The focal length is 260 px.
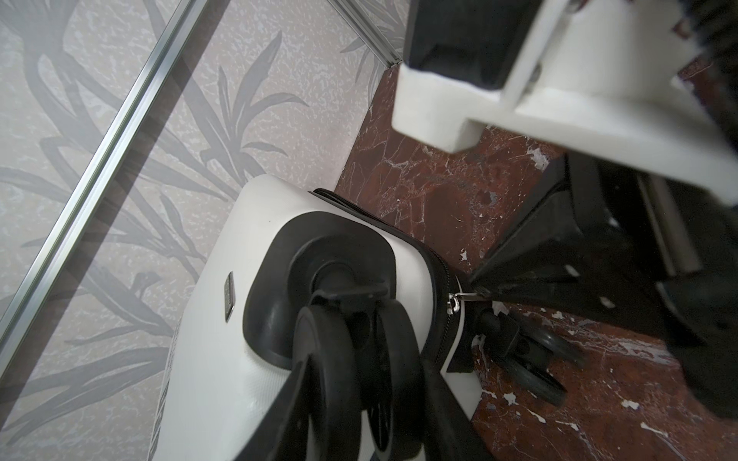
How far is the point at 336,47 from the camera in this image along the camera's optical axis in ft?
2.139

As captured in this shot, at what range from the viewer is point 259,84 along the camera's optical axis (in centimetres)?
56.3

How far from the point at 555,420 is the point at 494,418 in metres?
0.050

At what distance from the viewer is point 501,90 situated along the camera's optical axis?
63mm

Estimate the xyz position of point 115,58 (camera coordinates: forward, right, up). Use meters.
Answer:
(0.432, -0.422, 0.268)

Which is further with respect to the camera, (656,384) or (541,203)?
(656,384)

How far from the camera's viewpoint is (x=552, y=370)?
0.221 meters

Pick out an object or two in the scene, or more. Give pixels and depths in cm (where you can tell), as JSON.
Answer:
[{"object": "luggage", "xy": [215, 379], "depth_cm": 16.2}, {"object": "blurred wheel", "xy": [319, 350]}]

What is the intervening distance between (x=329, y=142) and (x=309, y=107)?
0.089m

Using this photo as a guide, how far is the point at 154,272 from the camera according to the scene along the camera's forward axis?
49.7 centimetres

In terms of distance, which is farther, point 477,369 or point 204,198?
point 204,198

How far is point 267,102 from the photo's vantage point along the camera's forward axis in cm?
57.7

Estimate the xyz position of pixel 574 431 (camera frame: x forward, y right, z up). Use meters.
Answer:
(0.200, 0.160, -0.146)

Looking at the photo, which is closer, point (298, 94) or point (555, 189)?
point (555, 189)

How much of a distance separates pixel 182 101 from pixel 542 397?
0.666 metres

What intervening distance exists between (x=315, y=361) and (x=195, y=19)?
0.613 meters

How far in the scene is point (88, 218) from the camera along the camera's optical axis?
1.345 feet

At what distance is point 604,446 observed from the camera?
7.33 inches
